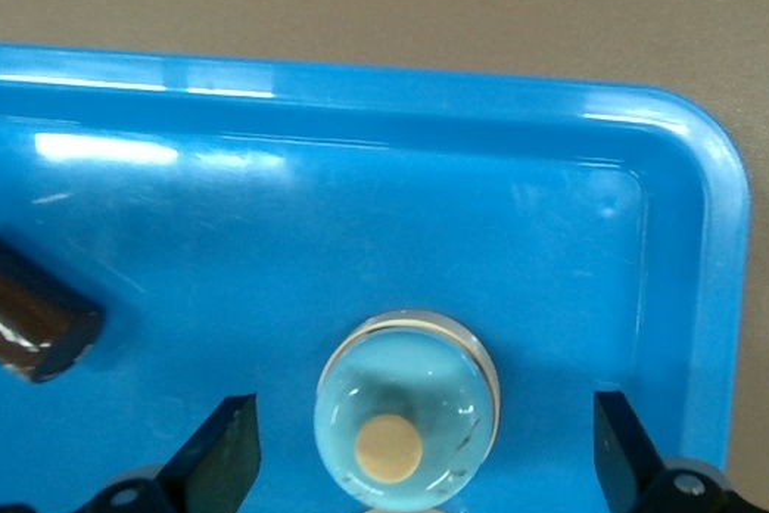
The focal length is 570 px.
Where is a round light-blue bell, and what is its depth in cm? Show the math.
Pixel: (410, 413)
Edges: (407, 310), (407, 510)
Size in the image = 510 - 310 = 200 px
True size ≈ 6.3 cm
Distance from the camera = focal length · true size / size in the image = 570 · 6.3 / 200 = 18.0 cm
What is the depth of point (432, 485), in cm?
17.6
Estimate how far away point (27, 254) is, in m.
0.216
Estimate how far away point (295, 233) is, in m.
0.209
